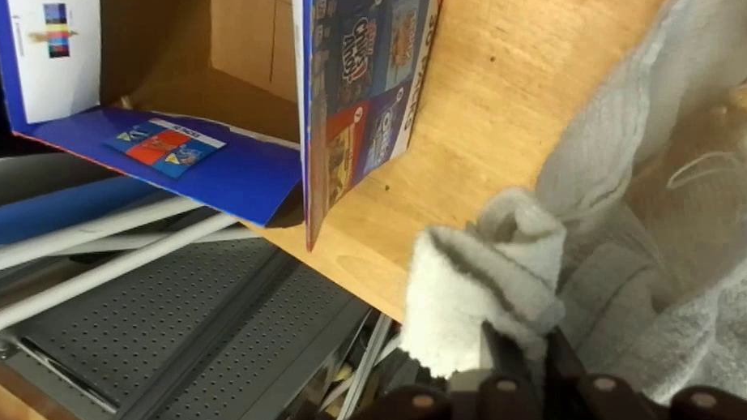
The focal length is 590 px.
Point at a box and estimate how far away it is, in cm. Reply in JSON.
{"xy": [229, 90], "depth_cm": 59.8}
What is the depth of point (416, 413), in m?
0.116
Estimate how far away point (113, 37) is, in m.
0.487
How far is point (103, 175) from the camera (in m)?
1.466
